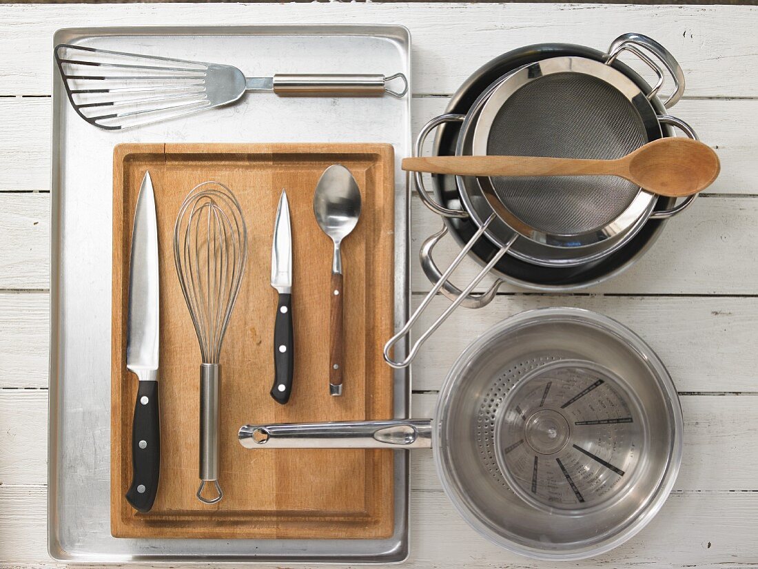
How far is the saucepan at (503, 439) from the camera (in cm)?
49.6
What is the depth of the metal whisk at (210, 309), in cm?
53.6
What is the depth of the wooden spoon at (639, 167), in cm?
47.9
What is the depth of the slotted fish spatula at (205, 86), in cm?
55.2
